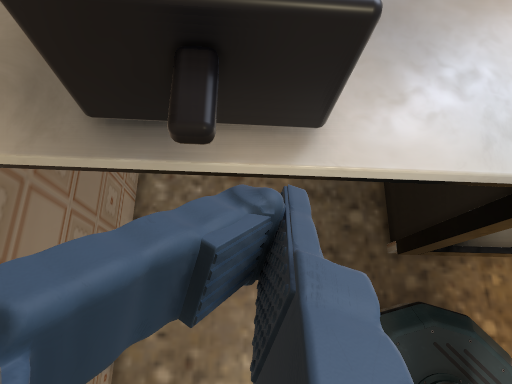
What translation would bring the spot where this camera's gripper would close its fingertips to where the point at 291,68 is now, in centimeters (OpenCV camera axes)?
(2.2, -10.8, 12.8)

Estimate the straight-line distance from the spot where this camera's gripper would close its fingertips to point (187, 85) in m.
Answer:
0.132

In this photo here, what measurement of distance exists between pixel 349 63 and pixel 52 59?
22.9 centimetres

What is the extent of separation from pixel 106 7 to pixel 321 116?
0.204 m

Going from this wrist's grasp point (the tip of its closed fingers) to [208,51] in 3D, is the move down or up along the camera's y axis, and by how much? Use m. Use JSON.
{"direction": "up", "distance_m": 0.110}

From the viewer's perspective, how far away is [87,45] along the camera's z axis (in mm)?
251

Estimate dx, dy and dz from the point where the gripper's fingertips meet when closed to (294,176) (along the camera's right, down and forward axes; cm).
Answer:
(4.5, -3.1, 31.6)

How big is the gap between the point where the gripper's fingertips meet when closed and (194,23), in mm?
157

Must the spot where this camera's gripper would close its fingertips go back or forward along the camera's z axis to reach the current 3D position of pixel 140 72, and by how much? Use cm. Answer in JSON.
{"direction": "forward", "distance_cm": 13.5}

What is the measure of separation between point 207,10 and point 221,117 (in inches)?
5.12

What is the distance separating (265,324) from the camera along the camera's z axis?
0.289 ft

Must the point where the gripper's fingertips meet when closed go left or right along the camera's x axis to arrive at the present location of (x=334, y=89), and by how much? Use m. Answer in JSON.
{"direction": "right", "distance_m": 0.062}

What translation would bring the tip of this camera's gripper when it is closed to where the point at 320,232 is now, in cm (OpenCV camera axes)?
(21.3, 12.7, 102.8)

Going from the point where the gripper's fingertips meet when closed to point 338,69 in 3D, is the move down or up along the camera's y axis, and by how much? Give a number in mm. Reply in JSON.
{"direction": "up", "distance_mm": 107}

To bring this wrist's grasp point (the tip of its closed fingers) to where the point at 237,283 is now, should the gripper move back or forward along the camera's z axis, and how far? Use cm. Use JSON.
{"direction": "back", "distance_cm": 3.2}

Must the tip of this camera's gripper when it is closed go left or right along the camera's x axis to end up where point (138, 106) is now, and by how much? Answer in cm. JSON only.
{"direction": "left", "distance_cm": 11.7}

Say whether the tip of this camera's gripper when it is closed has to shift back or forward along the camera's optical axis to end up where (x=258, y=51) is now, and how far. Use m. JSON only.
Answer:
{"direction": "forward", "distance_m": 0.110}

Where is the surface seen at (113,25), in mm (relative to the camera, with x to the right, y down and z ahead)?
(-96, -112, 233)

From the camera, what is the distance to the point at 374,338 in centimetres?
6.7

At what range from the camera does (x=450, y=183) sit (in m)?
0.478
